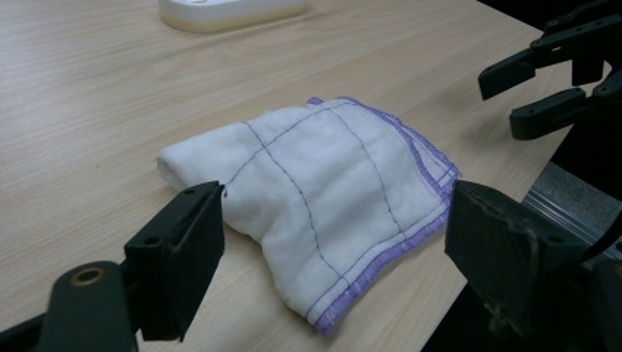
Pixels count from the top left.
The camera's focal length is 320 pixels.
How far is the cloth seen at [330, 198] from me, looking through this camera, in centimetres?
Its depth is about 15.8 centimetres.
